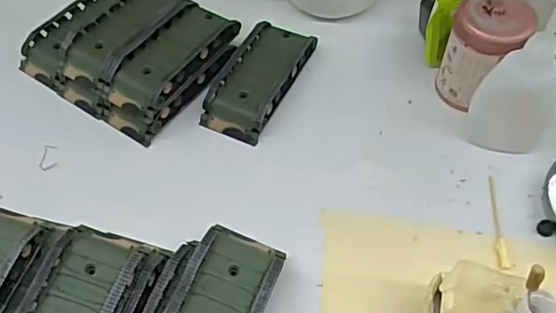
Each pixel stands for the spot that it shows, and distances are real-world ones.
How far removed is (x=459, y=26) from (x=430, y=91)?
0.187ft

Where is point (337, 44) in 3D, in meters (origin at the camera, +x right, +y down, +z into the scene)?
(0.043, -0.082, 0.400)

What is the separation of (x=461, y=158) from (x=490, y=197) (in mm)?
31

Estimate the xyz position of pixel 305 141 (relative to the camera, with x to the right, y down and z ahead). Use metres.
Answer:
(0.018, -0.010, 0.361)

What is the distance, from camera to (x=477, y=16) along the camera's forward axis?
0.33m

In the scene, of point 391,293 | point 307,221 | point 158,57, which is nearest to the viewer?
point 391,293

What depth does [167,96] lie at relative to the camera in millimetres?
348

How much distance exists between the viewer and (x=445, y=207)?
32.8 centimetres

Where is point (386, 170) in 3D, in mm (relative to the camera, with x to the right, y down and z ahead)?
(68, 9, 346)

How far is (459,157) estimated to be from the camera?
1.137ft

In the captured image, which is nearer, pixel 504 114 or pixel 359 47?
pixel 504 114

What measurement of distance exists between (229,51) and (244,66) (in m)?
0.02

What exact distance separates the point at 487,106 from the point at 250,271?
168mm

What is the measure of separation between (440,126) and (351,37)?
0.09 meters

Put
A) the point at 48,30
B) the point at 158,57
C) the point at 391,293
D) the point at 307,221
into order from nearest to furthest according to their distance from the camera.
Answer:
1. the point at 391,293
2. the point at 307,221
3. the point at 158,57
4. the point at 48,30

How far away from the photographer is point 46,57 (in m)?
0.40

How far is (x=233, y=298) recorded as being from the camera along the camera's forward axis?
0.905ft

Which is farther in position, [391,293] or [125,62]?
[125,62]

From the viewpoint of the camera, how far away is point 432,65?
383mm

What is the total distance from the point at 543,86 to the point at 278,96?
0.16 m

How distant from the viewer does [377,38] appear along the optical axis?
1.307 ft

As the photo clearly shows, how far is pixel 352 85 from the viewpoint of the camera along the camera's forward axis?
15.11 inches

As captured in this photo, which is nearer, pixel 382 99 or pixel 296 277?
pixel 296 277
